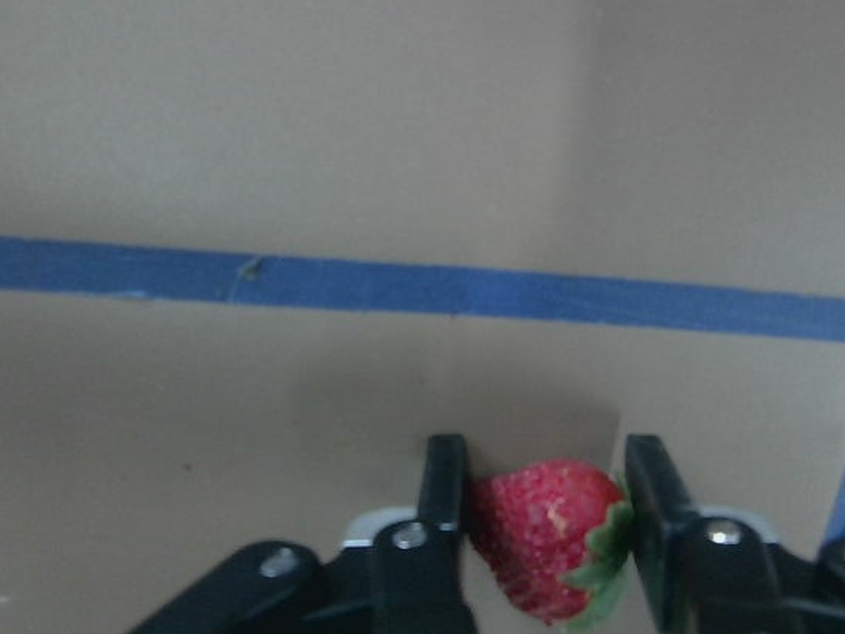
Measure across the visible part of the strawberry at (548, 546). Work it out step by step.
True size ~ 3.1 cm
Endpoints: (545, 623), (552, 459)
Apparent size = sqrt((552 - 545)**2 + (623 - 459)**2) = 164 px
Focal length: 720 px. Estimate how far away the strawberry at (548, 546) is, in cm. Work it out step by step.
Distance = focal length * true size / apparent size = 720 * 3.1 / 164 = 13.6 cm
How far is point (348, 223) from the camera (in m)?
0.132
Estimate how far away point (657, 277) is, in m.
0.144
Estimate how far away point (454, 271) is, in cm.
13.8
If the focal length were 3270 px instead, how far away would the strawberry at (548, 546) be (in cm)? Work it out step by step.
Distance = focal length * true size / apparent size = 3270 * 3.1 / 164 = 61.8 cm
